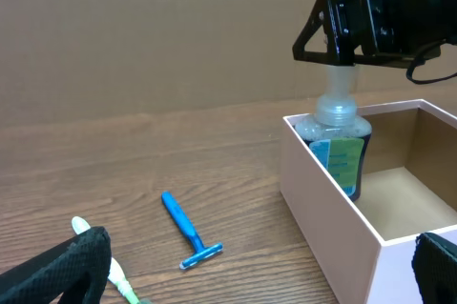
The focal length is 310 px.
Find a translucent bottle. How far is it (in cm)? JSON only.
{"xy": [334, 131], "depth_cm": 31.0}
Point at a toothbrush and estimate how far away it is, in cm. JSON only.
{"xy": [117, 279], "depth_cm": 26.7}
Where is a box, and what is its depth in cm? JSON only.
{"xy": [452, 185], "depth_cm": 36.2}
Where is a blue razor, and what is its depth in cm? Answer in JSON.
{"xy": [204, 252], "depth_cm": 29.5}
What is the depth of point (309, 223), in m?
0.306
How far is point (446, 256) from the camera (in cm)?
7.9
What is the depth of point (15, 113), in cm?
54.1
